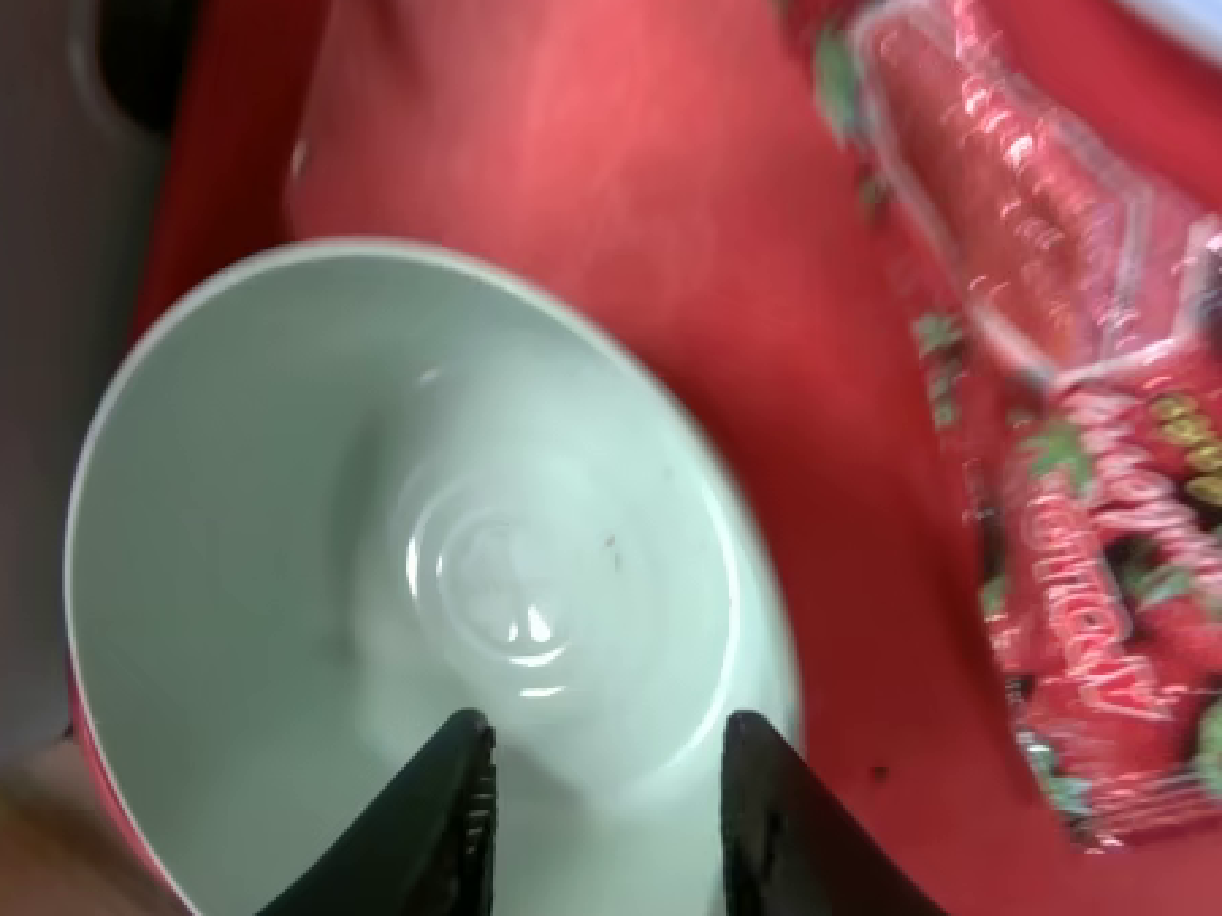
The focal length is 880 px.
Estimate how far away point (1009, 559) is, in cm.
12.8
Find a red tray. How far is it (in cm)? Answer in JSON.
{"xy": [556, 123], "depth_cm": 14.7}
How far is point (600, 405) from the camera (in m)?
0.145
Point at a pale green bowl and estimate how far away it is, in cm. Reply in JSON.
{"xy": [407, 516], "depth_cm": 16.4}
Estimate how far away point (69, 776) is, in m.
0.222
